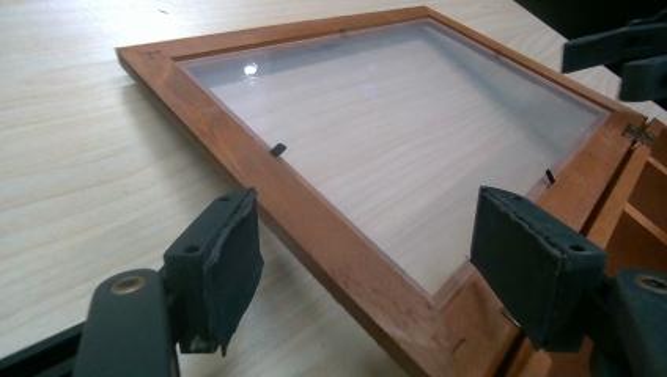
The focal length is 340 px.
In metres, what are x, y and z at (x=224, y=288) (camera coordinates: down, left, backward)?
(0.021, 0.023, -0.072)

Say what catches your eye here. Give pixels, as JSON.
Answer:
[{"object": "clear pane", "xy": [394, 124]}]

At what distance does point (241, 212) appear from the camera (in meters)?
0.084

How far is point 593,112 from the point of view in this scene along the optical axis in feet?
0.776

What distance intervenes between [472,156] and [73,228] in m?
0.212

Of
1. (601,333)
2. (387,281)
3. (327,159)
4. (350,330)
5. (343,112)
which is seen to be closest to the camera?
(601,333)

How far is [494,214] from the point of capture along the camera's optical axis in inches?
3.47

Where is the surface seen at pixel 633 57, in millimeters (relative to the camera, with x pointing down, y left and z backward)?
(-98, -224, -254)

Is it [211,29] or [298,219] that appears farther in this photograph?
[211,29]

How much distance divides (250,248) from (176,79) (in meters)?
0.107

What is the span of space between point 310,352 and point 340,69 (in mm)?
176

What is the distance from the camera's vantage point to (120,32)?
7.38 inches

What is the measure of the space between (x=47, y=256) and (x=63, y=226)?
12 mm

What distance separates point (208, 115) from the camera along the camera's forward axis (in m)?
0.135

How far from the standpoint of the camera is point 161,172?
0.147 meters

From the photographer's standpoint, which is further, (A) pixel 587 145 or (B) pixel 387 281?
(A) pixel 587 145

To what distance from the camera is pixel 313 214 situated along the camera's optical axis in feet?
0.334

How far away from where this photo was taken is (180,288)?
0.215 ft
